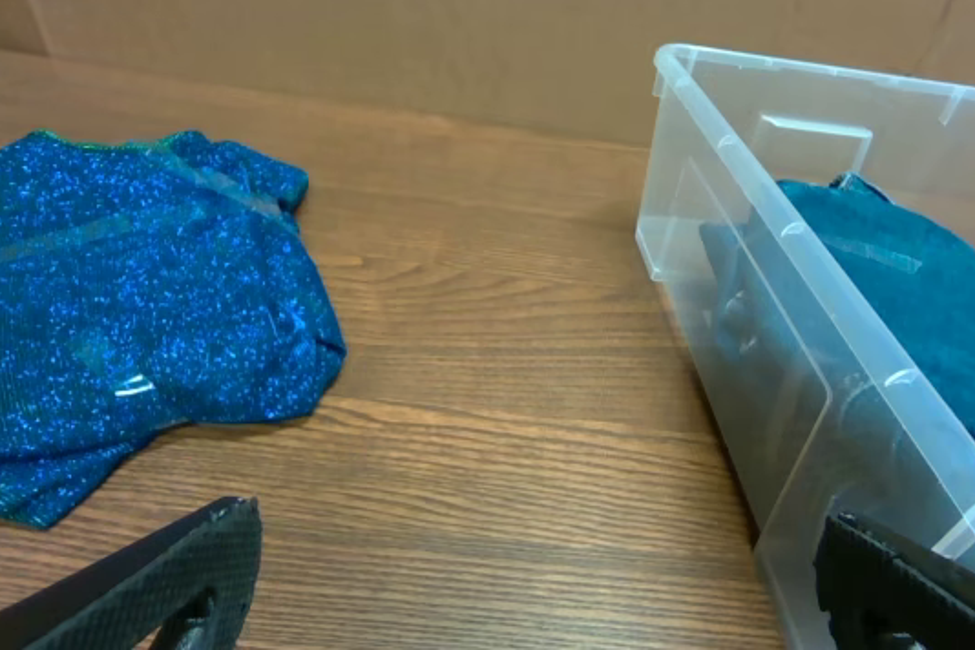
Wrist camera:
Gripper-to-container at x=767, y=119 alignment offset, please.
6.4 in right, 0.6 in up
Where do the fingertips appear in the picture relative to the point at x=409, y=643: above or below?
above
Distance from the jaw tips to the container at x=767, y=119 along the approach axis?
14.9 in
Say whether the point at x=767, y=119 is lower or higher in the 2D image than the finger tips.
higher
